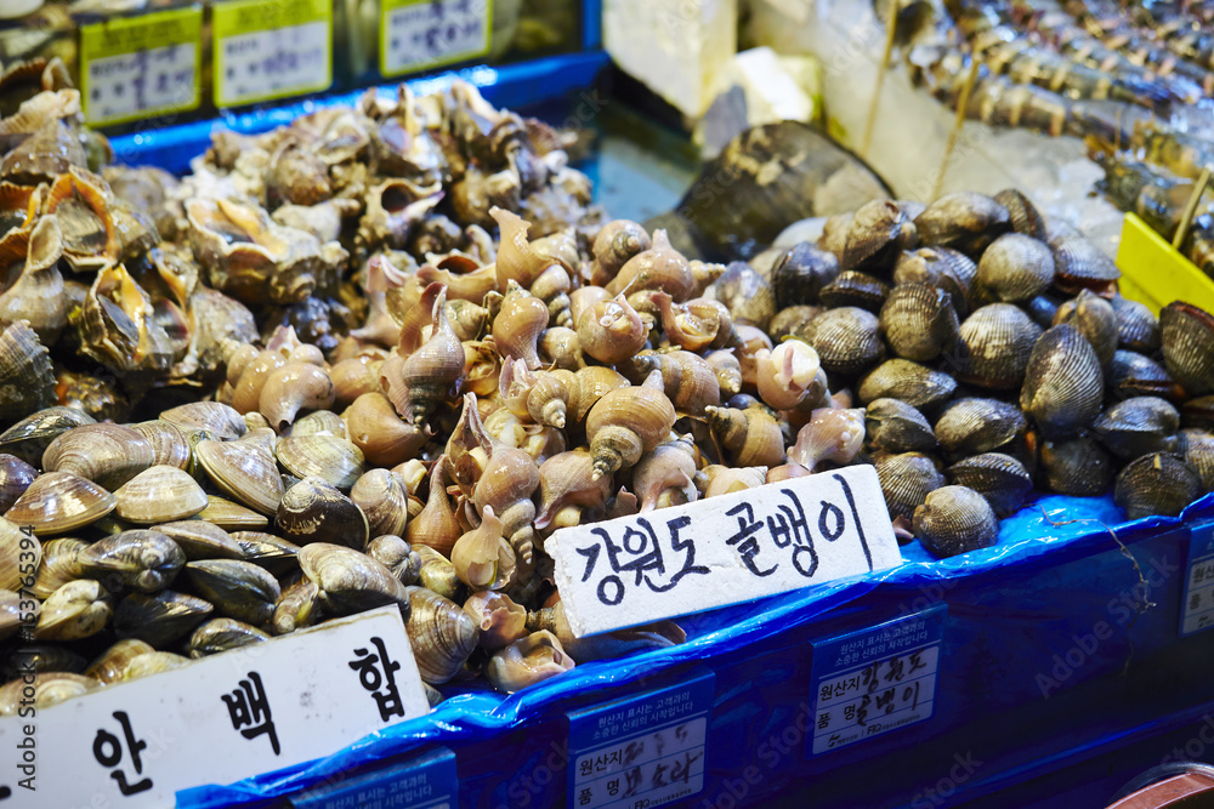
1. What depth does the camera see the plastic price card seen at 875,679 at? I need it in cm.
roughly 71.3 cm
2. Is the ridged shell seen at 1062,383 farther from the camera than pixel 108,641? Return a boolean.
true
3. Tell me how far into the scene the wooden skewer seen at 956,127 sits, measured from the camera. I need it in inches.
roughly 50.6 in
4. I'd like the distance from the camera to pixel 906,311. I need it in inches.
roughly 32.0 in
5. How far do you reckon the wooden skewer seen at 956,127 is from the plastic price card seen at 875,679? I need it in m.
roughly 0.719 m
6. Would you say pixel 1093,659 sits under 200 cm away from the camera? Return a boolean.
true
